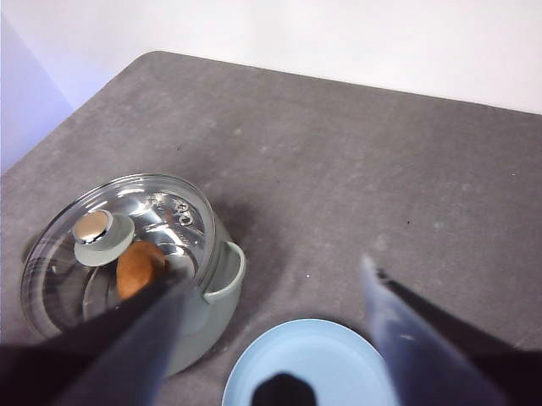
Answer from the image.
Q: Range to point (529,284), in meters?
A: 0.476 meters
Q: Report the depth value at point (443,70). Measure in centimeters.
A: 66.4 centimeters
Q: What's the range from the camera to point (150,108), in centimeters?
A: 85.1 centimeters
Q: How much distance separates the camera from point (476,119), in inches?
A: 25.8 inches
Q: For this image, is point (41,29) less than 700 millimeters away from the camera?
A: no
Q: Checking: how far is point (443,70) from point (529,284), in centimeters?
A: 38.1 centimeters
